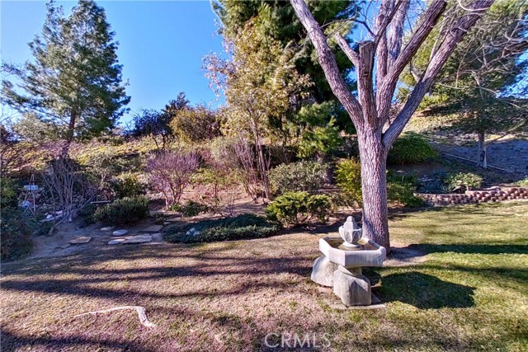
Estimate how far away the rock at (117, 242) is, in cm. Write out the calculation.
Opposite edges: (107, 243), (125, 240)
Actual size ~ 33.1 cm
Size in the image = sqrt((125 - 107)**2 + (243 - 240)**2) = 18 px
Focal length ~ 230 px
Distance = focal length * actual size / size in the image = 230 * 33.1 / 18 = 422.9 cm
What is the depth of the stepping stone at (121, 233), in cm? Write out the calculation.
Opposite edges: (112, 234), (127, 231)
Actual size ~ 33.2 cm
Size in the image = sqrt((127 - 112)**2 + (234 - 231)**2) = 15 px
Distance = focal length * actual size / size in the image = 230 * 33.2 / 15 = 509.1 cm
